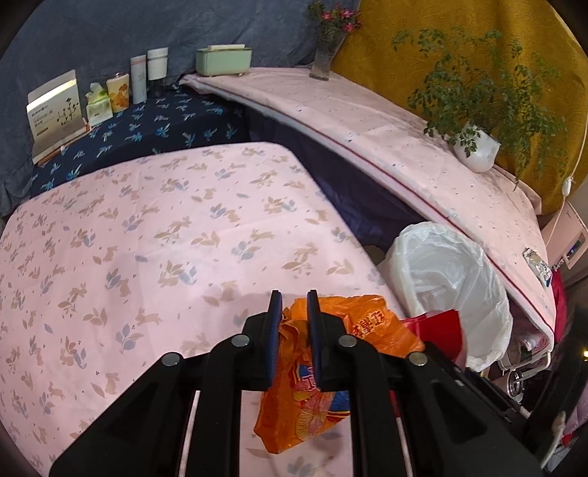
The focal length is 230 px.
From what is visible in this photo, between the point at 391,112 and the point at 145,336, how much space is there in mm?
933

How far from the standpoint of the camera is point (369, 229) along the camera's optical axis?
69.5 centimetres

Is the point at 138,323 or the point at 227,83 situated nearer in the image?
the point at 138,323

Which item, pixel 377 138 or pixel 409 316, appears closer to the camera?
pixel 409 316

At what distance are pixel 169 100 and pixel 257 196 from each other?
667 mm

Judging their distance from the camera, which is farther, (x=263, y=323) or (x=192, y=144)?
(x=192, y=144)

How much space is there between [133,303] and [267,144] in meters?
0.38

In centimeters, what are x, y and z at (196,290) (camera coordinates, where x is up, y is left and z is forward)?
(-5.4, 10.1, 22.0)

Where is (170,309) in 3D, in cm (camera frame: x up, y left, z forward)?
(-7.2, 12.4, 20.0)

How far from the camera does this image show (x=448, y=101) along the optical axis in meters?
0.43

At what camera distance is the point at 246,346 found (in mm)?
75

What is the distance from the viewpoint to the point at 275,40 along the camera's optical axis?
780 mm

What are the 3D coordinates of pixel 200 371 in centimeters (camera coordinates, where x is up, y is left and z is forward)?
(-4.8, 3.3, 6.8)

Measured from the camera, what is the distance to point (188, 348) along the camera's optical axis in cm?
18.1

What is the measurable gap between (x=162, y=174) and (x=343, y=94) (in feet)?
2.41

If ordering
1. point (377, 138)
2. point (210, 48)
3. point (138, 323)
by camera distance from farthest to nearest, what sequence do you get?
point (210, 48), point (377, 138), point (138, 323)

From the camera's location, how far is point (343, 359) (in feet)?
0.24

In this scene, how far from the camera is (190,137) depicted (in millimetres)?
580

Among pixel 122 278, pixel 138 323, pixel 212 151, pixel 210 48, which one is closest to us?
pixel 138 323

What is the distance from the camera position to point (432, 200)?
0.36 meters

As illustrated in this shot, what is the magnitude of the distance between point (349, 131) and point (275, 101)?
20.9cm

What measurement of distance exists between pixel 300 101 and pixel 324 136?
0.22 m

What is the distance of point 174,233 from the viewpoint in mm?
259
